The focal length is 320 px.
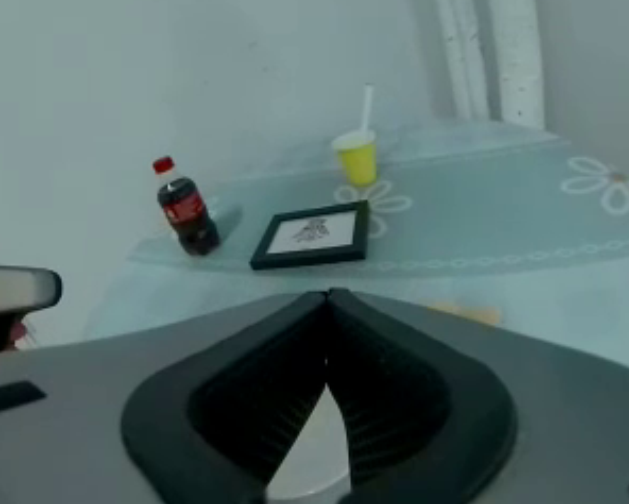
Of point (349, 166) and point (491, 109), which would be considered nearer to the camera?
point (349, 166)

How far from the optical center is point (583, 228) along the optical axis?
11.72 inches

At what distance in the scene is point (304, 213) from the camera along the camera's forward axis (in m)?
0.495

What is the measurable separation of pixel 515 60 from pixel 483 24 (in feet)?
0.385

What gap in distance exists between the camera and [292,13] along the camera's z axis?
0.708 meters

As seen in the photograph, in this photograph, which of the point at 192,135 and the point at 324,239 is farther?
the point at 192,135

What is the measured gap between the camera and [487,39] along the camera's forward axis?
49.3cm

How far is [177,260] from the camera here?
1.702 feet

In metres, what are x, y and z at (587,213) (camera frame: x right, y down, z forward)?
(0.313, -0.021, 0.308)

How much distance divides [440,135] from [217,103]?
602mm

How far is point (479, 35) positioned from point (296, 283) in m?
0.599

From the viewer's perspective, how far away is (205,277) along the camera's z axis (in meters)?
0.465

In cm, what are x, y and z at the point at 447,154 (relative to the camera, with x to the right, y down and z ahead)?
(23.4, -16.0, 51.8)

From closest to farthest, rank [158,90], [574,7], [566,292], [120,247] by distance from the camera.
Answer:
1. [566,292]
2. [574,7]
3. [158,90]
4. [120,247]

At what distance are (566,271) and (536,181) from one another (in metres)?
0.168

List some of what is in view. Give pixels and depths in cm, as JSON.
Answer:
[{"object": "yellow cup", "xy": [353, 158], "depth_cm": 49.6}]

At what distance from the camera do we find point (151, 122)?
78.8 centimetres

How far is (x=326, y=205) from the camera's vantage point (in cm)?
52.0
